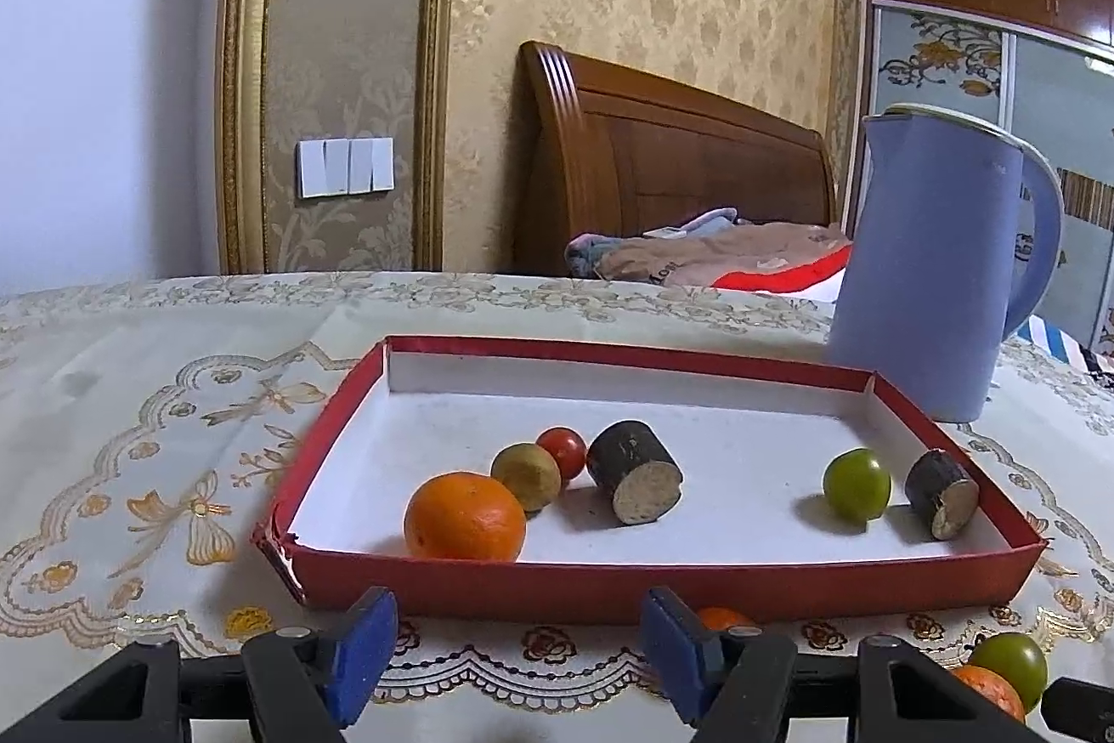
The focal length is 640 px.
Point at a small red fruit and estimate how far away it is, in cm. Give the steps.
Location: (562, 450)
Edge pixels: (550, 428), (580, 471)
Apparent size = sqrt((580 - 550)**2 + (471 - 428)**2) = 52 px
Actual size ~ 2.4 cm
Depth = focal length * actual size / apparent size = 640 * 2.4 / 52 = 29.5 cm
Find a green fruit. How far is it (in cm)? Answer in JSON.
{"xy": [856, 484], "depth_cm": 27.0}
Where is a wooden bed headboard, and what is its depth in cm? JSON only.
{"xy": [663, 155], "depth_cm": 142.7}
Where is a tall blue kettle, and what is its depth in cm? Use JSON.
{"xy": [943, 265], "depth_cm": 37.7}
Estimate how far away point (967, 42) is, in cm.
232.0
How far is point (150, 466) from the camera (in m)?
0.290
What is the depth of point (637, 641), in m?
0.215
